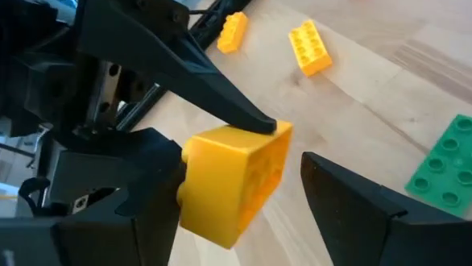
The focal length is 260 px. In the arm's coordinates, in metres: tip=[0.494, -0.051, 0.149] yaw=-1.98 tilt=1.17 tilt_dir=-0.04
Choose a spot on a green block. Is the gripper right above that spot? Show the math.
Green block: at (441, 182)
Where the gripper would land: (360, 242)
Gap right in the picture ≈ 0.065 m
Gap up in the picture ≈ 0.022 m
Picture right, in the arm's axes = (cos(yaw), sin(yaw)) = (cos(-1.98), sin(-1.98)) = (-0.398, -0.917)
Picture up, in the arm's axes = (-sin(yaw), cos(yaw)) = (0.917, -0.398)
Move = gap right × picture right + gap up × picture up = 0.065 × (-0.398, -0.917) + 0.022 × (0.917, -0.398) = (-0.006, -0.068) m
Goal = tip + move = (0.494, -0.051) + (-0.006, -0.068) = (0.488, -0.119) m
Distance to move = √((-0.006)² + (-0.068)²) = 0.068 m
Lined up (within 0.02 m)? 0.068 ≥ 0.02, so no
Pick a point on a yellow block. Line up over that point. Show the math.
Yellow block: at (234, 157)
Where the gripper would land: (360, 242)
Gap right in the picture ≈ 0.016 m (as if seen from straight overhead; perspective puts the point's pixel left of the landing spot)
Gap up in the picture ≈ -0.014 m (as if seen from straight overhead; perspective puts the point's pixel above the landing spot)
Picture right, in the arm's axes = (cos(yaw), sin(yaw)) = (cos(-1.98), sin(-1.98)) = (-0.398, -0.917)
Picture up, in the arm's axes = (-sin(yaw), cos(yaw)) = (0.917, -0.398)
Move = gap right × picture right + gap up × picture up = 0.016 × (-0.398, -0.917) + (-0.014) × (0.917, -0.398) = (-0.019, -0.009) m
Goal = tip + move = (0.494, -0.051) + (-0.019, -0.009) = (0.475, -0.060) m
Distance to move = √((-0.019)² + (-0.009)²) = 0.021 m
Lined up before moving (within 0.02 m)? 0.021 ≥ 0.02, so no
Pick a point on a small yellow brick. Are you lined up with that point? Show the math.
Small yellow brick: at (234, 27)
Where the gripper would land: (360, 242)
Gap right in the picture ≈ -0.074 m
Gap up in the picture ≈ 0.329 m
Picture right, in the arm's axes = (cos(yaw), sin(yaw)) = (cos(-1.98), sin(-1.98)) = (-0.398, -0.917)
Picture up, in the arm's axes = (-sin(yaw), cos(yaw)) = (0.917, -0.398)
Move = gap right × picture right + gap up × picture up = -0.074 × (-0.398, -0.917) + 0.329 × (0.917, -0.398) = (0.331, -0.063) m
Goal = tip + move = (0.494, -0.051) + (0.331, -0.063) = (0.825, -0.114) m
Distance to move = √(0.331² + (-0.063)²) = 0.337 m
Lined up (within 0.02 m)? 0.337 ≥ 0.02, so no
